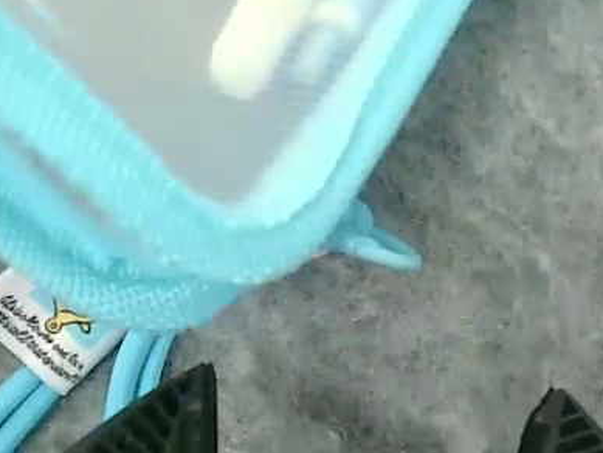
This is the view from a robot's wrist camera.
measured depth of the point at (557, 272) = 17.7 cm
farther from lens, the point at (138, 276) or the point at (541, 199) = The point at (541, 199)
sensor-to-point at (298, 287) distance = 16.9 cm
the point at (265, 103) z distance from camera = 17.4 cm
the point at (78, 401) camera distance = 15.8 cm
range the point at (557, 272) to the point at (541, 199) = 1.9 cm
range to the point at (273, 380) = 16.4 cm
